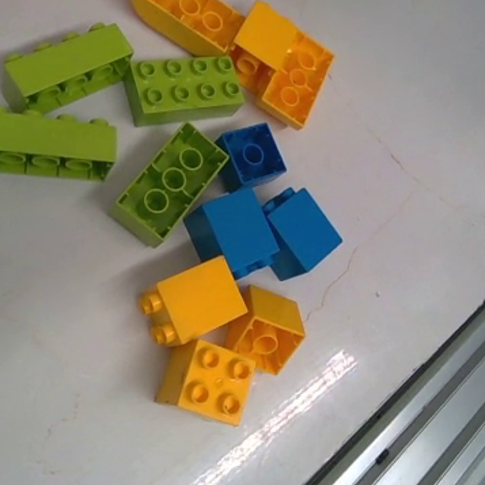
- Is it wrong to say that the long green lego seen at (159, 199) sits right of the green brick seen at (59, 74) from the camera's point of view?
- no
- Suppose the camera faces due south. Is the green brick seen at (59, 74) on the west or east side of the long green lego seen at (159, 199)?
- east
